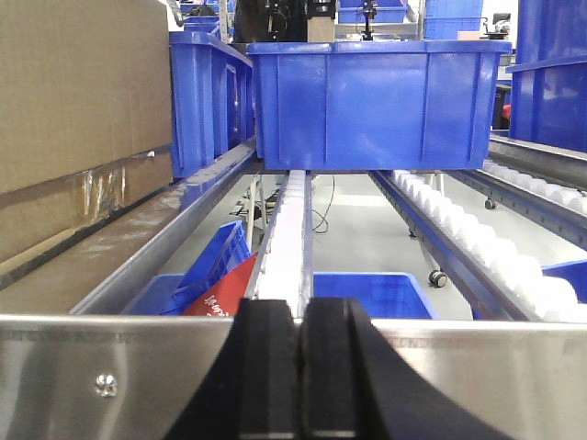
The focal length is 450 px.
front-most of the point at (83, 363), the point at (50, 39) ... the point at (83, 363)
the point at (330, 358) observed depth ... 9.2 cm
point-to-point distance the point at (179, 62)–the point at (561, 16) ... 70.0 cm
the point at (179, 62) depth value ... 52.4 cm
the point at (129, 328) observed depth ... 18.6 cm
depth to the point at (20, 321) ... 19.3 cm
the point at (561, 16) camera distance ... 80.8 cm
